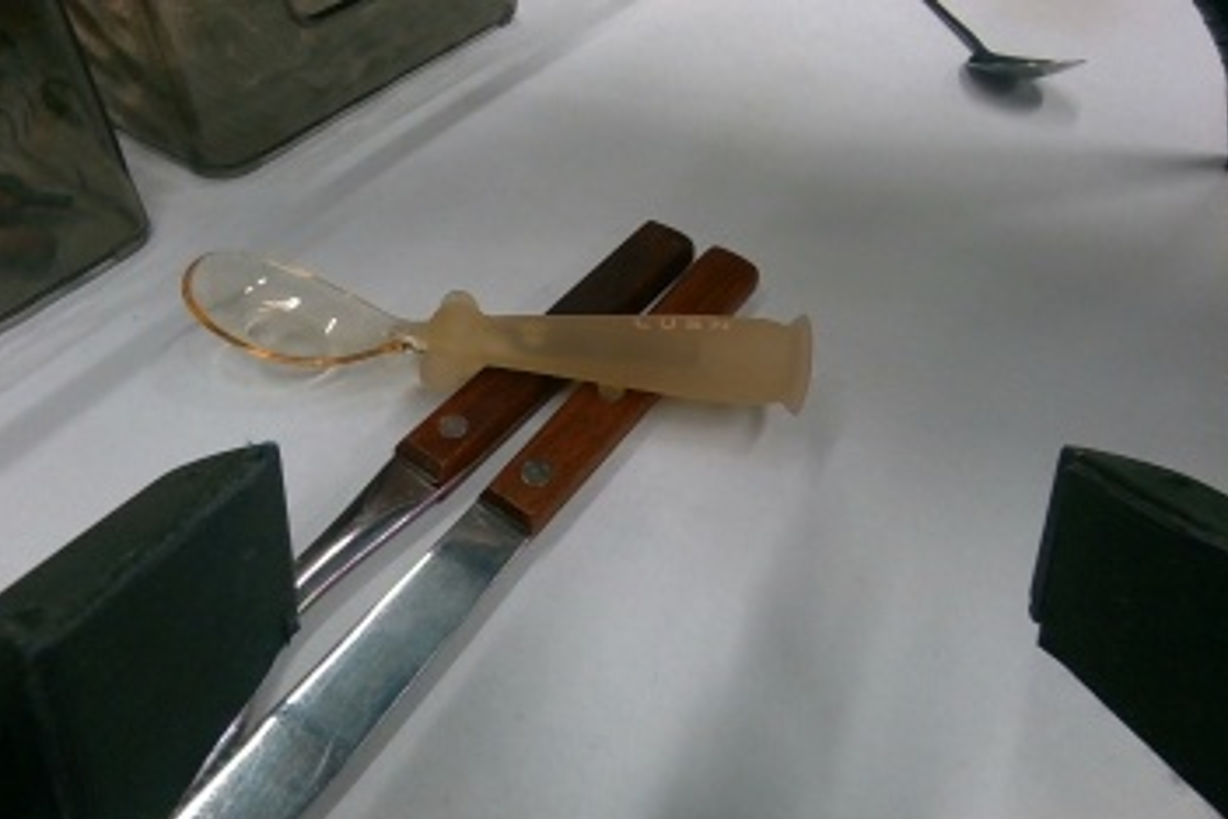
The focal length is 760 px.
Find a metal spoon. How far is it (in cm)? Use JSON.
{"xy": [988, 61], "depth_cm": 30.0}
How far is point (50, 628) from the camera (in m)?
0.052
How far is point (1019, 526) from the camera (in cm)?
16.2
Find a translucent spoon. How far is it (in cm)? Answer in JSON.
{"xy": [701, 358], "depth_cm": 15.1}
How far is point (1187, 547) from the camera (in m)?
0.068
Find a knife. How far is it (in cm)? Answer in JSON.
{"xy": [320, 736], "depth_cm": 12.0}
